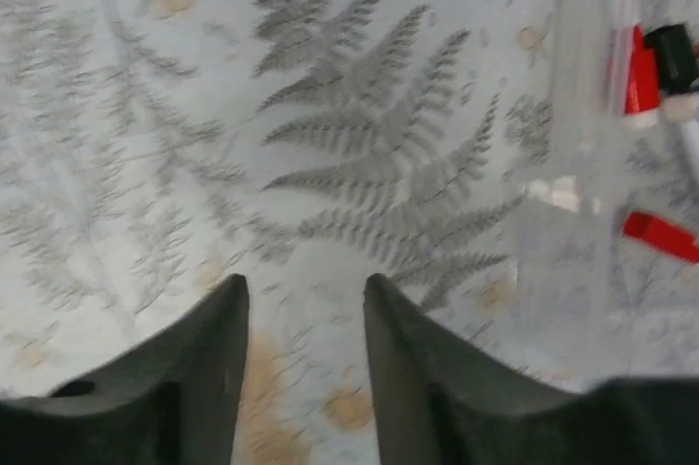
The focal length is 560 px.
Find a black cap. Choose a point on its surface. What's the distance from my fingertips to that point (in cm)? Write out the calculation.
Where the fingertips would meet: pixel (305, 286), depth ≈ 14.9 cm
Black cap: pixel (669, 40), depth ≈ 21.5 cm
Ahead = object depth − fingertip depth = 21.5 − 14.9 = 6.6 cm
Right of the fingertips ≈ 14.2 cm
Down from the fingertips ≈ -8.7 cm
Total distance = √(ahead² + right² + down²) = √(6.6² + 14.2² + (-8.7)²) = 17.9 cm
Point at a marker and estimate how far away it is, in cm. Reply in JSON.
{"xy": [646, 229], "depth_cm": 23.1}
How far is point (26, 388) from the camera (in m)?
0.221
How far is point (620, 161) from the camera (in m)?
0.242
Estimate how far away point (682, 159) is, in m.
0.246
